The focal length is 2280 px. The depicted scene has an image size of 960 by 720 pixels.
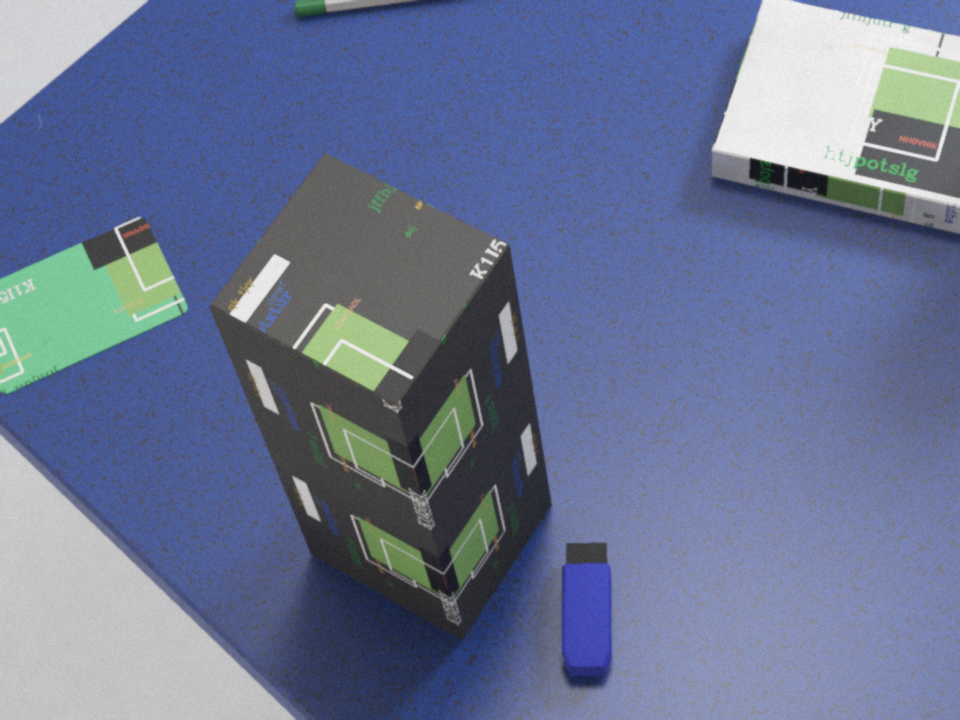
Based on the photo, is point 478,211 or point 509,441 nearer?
point 509,441

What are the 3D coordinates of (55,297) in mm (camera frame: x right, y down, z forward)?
(-182, -27, 977)

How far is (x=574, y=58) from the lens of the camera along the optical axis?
101.1 cm

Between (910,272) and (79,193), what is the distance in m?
0.361

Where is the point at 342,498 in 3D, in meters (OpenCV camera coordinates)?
(-0.050, 0.050, 0.821)

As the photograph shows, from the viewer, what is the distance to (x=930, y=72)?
0.964 metres

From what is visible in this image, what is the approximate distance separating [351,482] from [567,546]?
12.4cm

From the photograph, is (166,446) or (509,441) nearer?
(509,441)

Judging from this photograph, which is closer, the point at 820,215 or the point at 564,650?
the point at 564,650

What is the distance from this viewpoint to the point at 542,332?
0.948 m

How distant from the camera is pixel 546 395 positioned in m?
0.934

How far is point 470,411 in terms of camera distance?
770 millimetres

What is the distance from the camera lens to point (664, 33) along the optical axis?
101.2cm

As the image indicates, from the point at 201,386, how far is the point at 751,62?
27.2cm

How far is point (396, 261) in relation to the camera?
2.394ft

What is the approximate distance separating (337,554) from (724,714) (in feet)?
0.529

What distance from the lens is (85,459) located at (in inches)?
37.03
